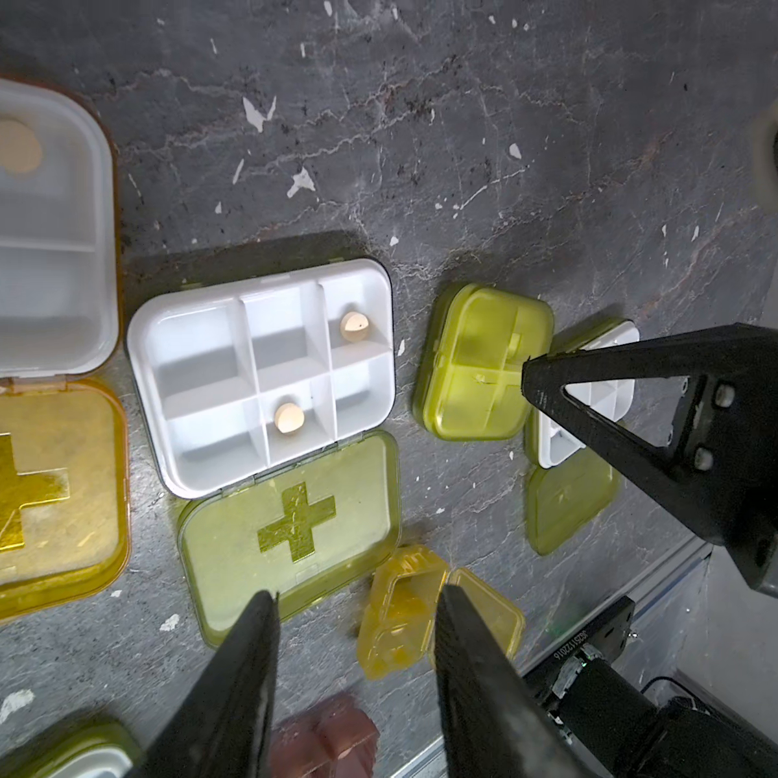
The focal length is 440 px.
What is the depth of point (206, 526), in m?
0.16
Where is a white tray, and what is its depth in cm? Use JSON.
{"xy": [235, 349], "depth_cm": 14.6}
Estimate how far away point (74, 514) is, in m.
0.14
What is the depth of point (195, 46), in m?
0.13
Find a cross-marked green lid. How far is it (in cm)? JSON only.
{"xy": [303, 530], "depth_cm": 19.2}
